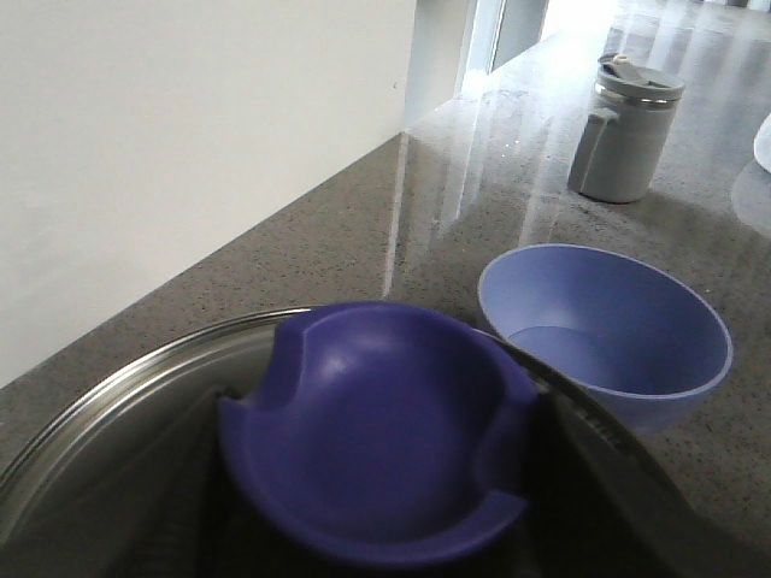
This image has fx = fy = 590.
> Given the lid and the dark-blue cupped knob, return the one closer to the camera.
the dark-blue cupped knob
> How long is the grey metal mug physically, in millimeters?
144 mm
